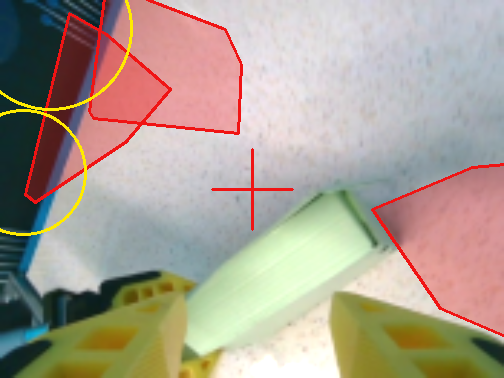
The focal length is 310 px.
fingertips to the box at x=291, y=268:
80 mm.
